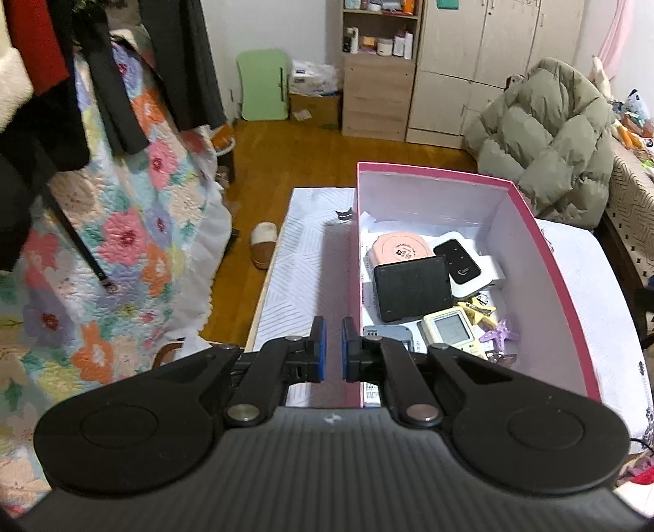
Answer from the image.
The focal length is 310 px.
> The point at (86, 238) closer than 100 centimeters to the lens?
yes
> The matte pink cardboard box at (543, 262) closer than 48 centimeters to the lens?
yes
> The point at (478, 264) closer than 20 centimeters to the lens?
no
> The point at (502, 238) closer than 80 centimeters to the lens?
yes
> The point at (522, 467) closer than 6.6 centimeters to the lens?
yes
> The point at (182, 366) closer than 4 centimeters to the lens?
no
